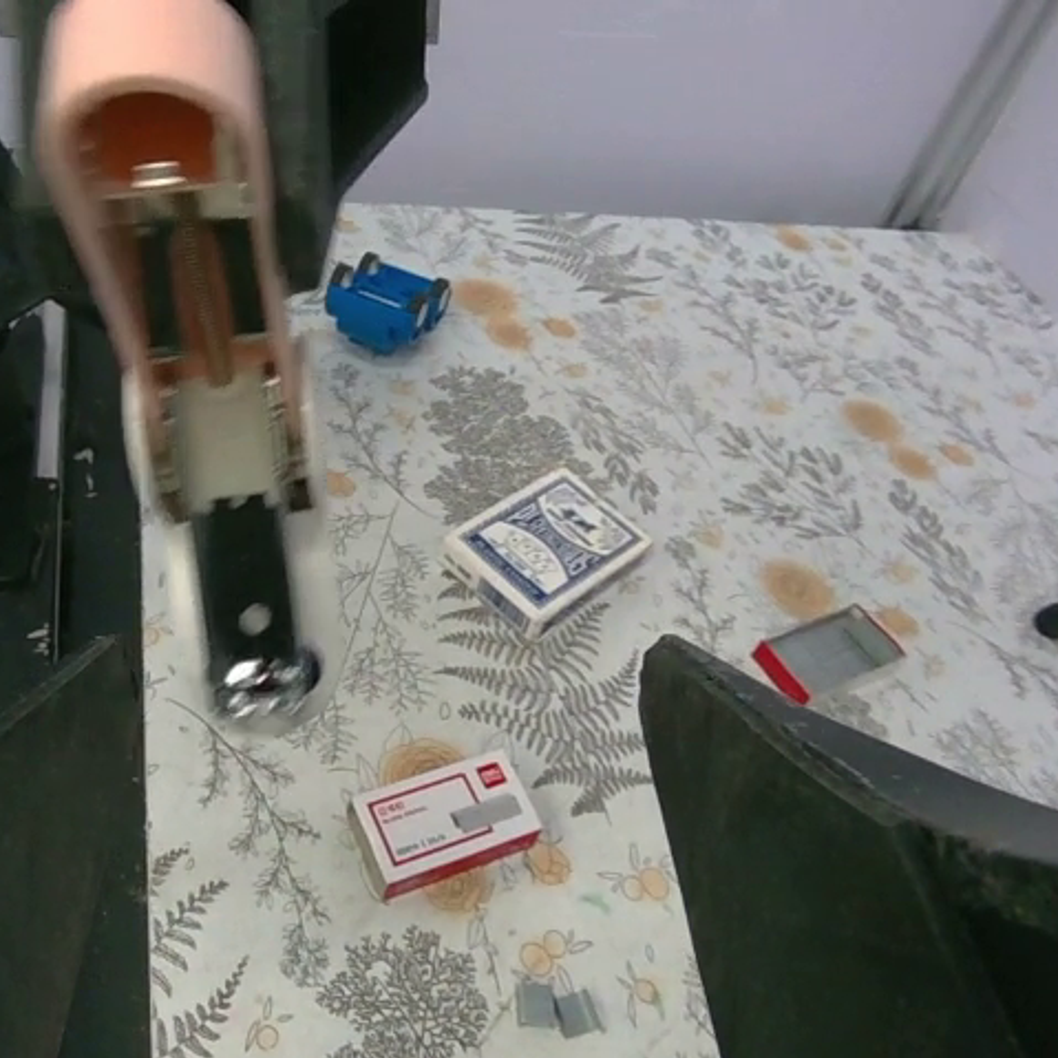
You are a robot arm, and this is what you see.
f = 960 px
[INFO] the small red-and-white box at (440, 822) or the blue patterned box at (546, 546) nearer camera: small red-and-white box
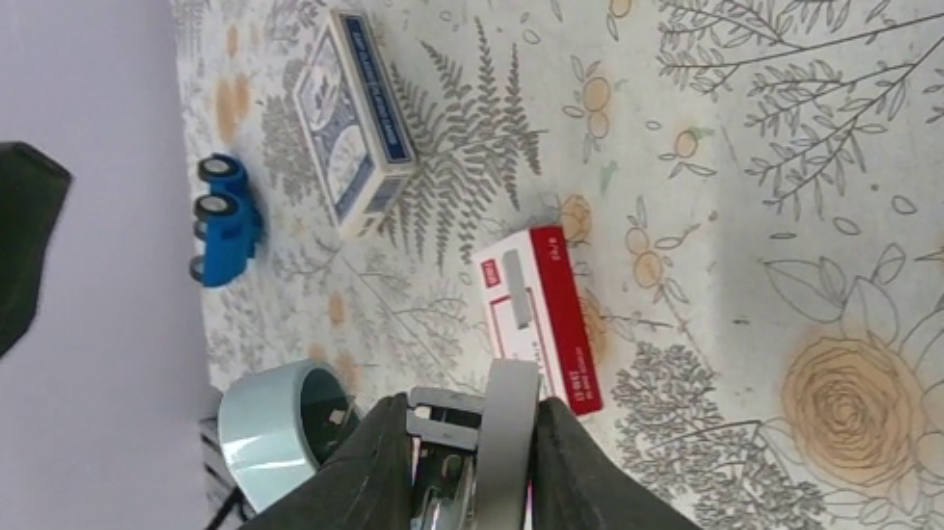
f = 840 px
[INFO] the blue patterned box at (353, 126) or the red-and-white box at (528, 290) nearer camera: red-and-white box
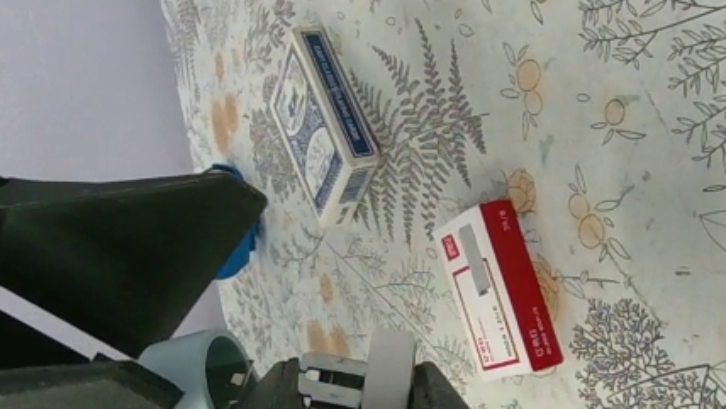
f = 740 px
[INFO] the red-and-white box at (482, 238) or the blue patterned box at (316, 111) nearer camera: red-and-white box
